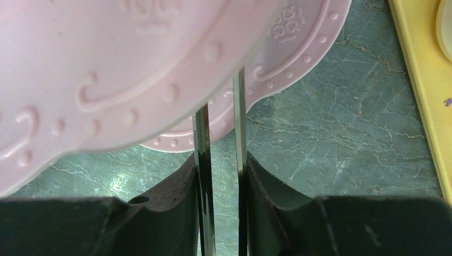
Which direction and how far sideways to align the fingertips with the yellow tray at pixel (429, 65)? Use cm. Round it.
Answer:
right 13
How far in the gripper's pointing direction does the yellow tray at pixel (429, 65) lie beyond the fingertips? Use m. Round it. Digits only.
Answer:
0.04
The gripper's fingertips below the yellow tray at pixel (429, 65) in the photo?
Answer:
yes
